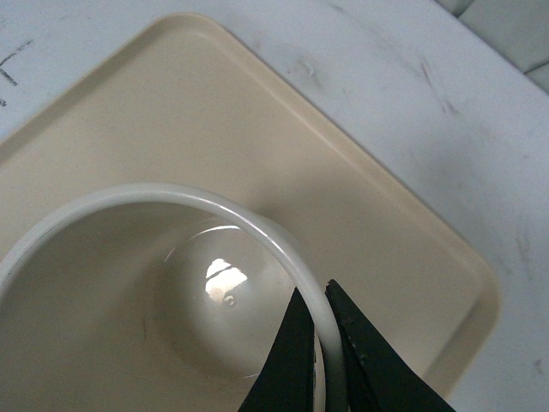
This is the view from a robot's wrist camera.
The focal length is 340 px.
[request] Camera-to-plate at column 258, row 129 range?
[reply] 24.1 cm from the camera.
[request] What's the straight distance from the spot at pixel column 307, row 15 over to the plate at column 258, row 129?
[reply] Looks like 11.1 cm.
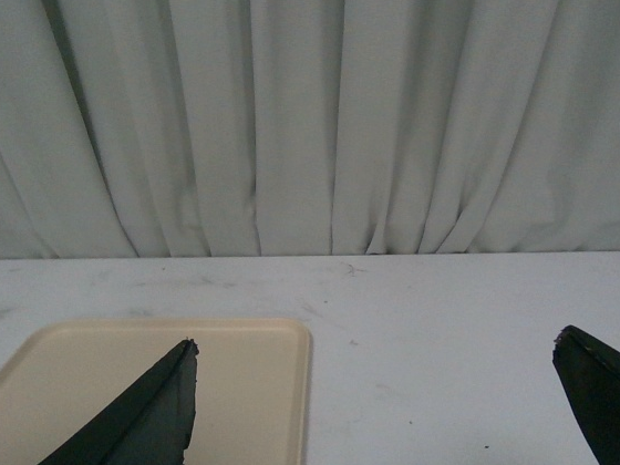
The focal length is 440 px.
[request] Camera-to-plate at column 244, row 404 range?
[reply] 40.8 cm from the camera.
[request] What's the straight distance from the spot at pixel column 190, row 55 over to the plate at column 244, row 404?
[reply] Looks like 35.6 cm.
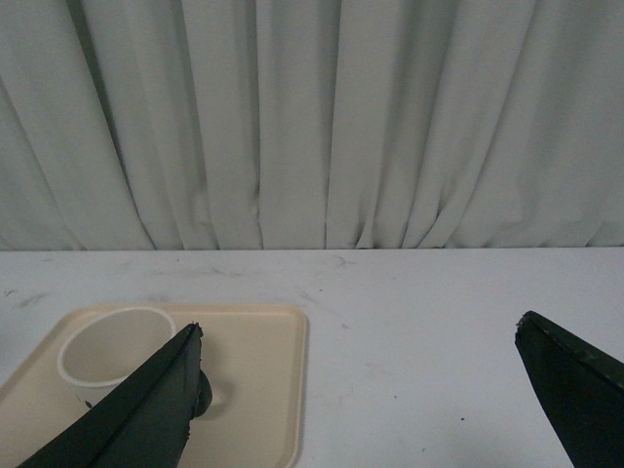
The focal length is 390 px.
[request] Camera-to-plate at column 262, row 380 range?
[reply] 41.0 cm from the camera.
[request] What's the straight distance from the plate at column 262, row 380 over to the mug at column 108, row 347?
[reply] Looks like 15.9 cm.
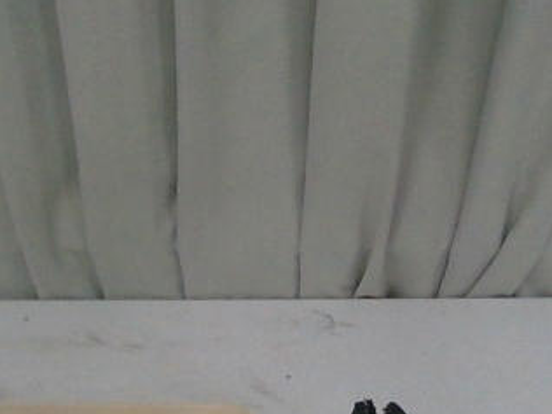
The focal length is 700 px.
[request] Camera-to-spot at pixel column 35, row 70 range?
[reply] 50.1 cm from the camera.
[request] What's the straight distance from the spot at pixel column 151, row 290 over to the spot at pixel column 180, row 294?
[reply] Looks like 2.6 cm.
